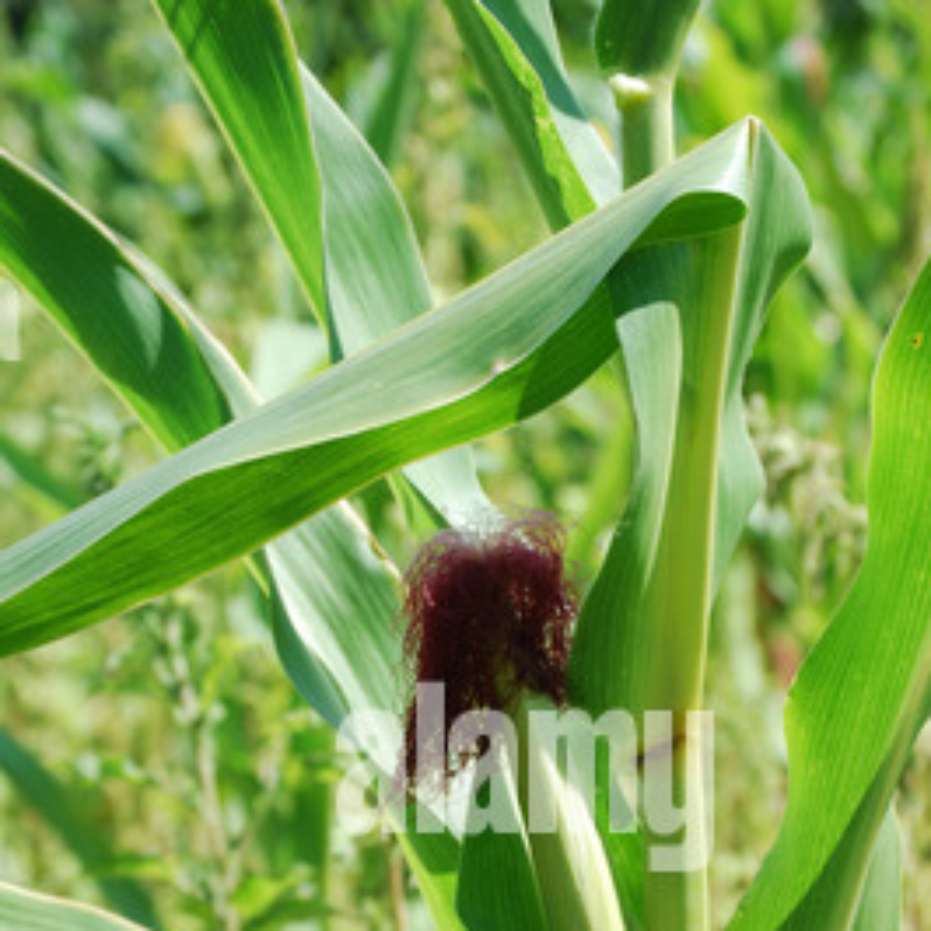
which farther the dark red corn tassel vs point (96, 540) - The dark red corn tassel
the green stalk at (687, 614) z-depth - 0.833 m
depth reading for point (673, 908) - 0.854 m
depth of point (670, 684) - 0.837 m
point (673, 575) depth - 0.827 m
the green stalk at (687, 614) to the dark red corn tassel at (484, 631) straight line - 0.063 m
